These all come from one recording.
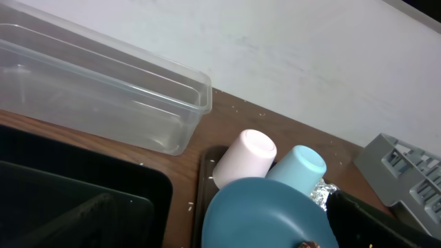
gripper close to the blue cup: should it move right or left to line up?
right
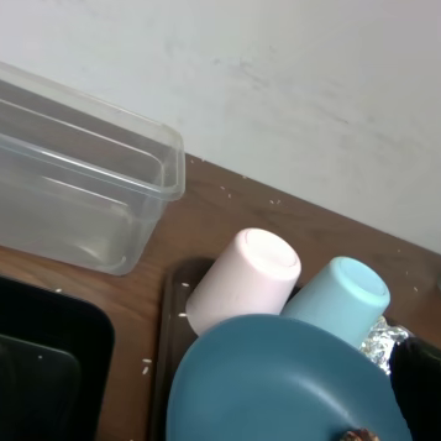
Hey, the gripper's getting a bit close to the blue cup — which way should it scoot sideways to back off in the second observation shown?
left
